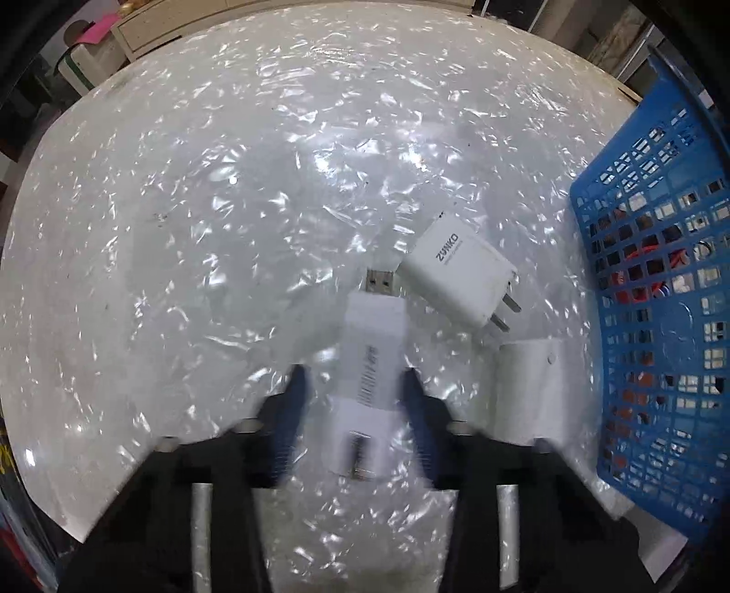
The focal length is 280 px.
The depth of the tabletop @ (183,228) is 141 mm.
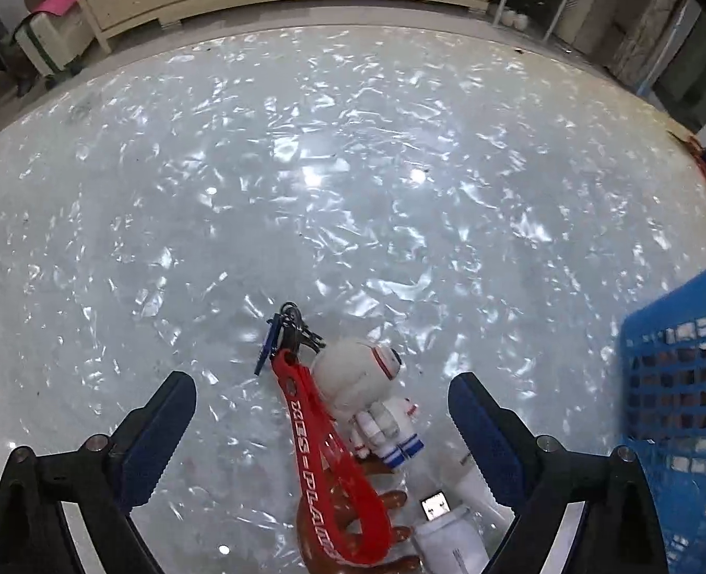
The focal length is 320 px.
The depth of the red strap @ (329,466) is 107 mm.
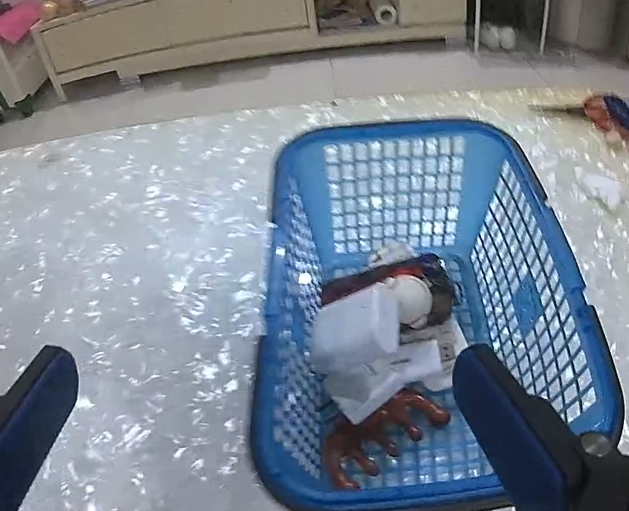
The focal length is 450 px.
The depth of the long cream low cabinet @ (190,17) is 1470 mm.
